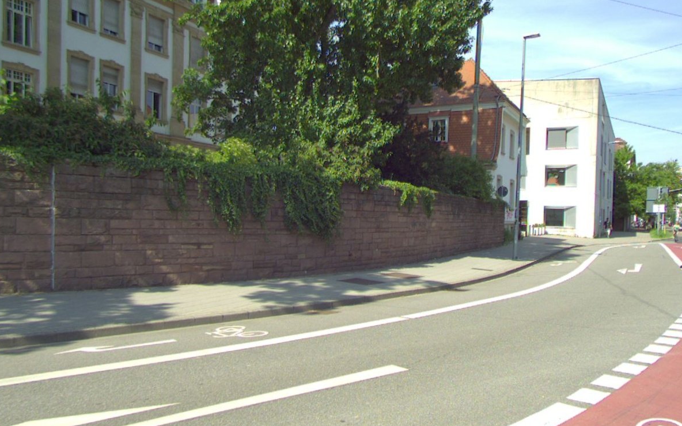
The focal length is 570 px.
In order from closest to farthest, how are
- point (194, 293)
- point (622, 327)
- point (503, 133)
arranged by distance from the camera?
point (622, 327), point (194, 293), point (503, 133)

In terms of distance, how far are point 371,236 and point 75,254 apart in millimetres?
8521

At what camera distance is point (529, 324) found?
884cm

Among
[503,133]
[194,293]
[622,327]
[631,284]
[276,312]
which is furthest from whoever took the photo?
[503,133]

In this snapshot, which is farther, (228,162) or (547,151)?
(547,151)

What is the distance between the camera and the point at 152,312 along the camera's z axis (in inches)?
341

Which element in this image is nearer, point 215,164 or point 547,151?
point 215,164

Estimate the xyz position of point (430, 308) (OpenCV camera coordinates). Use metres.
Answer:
(1.60, 1.67, 10.38)

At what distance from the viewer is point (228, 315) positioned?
29.5ft

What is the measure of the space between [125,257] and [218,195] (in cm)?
236

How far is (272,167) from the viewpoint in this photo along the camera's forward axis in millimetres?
13316

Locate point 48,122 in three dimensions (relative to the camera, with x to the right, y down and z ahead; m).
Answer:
(-5.68, -1.68, 10.85)

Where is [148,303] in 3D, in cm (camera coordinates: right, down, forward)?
(-322, 146, 936)

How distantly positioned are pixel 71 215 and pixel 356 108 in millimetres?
10787

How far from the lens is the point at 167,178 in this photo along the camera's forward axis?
11.3 meters

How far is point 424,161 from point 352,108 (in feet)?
18.3

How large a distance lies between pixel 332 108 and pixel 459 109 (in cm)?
1690

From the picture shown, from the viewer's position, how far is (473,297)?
1215cm

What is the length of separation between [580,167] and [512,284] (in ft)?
135

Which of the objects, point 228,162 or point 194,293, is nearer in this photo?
point 194,293

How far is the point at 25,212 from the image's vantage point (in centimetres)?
976

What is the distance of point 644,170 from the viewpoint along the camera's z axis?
7919cm

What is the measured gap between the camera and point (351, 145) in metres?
19.5
